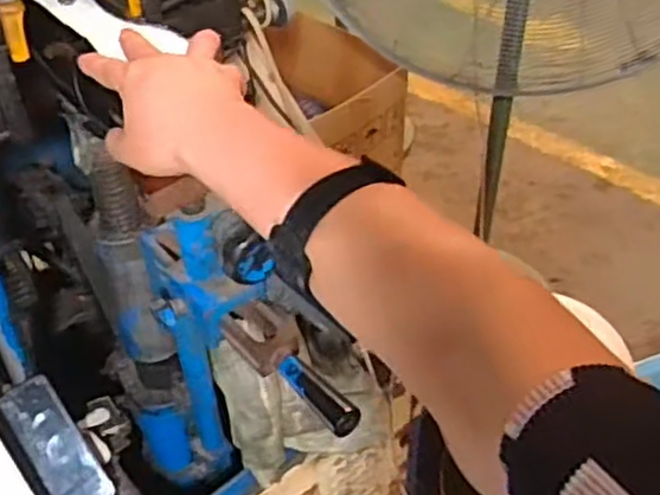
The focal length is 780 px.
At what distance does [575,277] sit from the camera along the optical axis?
6.717 ft

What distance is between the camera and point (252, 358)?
66.4cm

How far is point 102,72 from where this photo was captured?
1.774ft

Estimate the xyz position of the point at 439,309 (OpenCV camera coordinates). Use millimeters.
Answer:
(50, 27, 355)

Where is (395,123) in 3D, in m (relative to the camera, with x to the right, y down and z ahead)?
(0.120, -0.228, 1.413)

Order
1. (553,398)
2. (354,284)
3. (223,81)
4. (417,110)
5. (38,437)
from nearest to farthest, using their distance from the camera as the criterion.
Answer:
1. (553,398)
2. (354,284)
3. (223,81)
4. (38,437)
5. (417,110)

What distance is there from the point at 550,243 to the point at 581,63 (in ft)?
3.067

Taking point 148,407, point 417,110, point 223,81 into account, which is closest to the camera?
point 223,81

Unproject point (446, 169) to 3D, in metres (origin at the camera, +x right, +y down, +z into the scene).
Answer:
(0.354, -0.239, 2.354)

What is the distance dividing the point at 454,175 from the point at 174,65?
1.894 meters

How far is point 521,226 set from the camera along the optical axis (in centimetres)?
211.1

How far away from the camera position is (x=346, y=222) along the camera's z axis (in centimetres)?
38.7

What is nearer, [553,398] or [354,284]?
[553,398]

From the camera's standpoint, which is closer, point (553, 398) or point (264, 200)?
point (553, 398)

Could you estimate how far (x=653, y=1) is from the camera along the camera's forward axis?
1097 millimetres

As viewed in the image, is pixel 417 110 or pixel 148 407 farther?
pixel 417 110

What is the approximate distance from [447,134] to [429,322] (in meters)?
2.047

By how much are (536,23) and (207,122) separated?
0.926 metres

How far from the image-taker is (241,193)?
17.66 inches

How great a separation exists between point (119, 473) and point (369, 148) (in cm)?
72.9

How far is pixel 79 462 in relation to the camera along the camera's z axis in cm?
87.3

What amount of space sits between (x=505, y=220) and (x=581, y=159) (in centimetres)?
36.9

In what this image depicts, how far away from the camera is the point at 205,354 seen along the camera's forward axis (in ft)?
2.900
